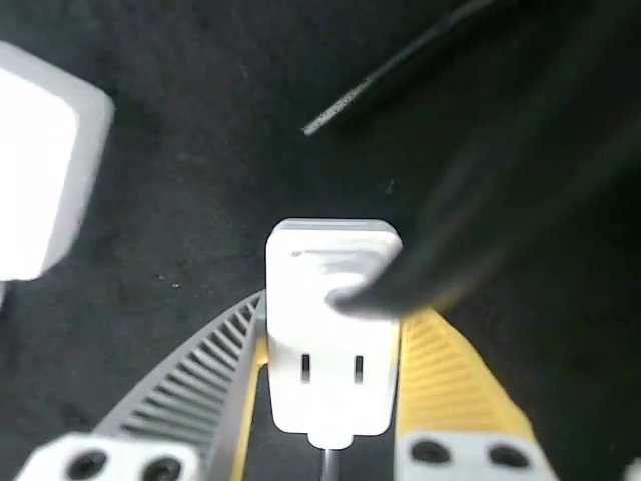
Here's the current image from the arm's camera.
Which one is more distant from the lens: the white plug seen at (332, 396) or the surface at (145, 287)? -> the surface at (145, 287)
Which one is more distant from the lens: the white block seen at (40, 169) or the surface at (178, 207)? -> the surface at (178, 207)
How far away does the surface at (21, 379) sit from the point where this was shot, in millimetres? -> 152 mm
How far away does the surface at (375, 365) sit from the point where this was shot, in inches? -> 4.4 in
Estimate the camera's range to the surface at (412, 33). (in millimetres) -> 107 mm
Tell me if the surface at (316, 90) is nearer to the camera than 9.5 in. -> yes
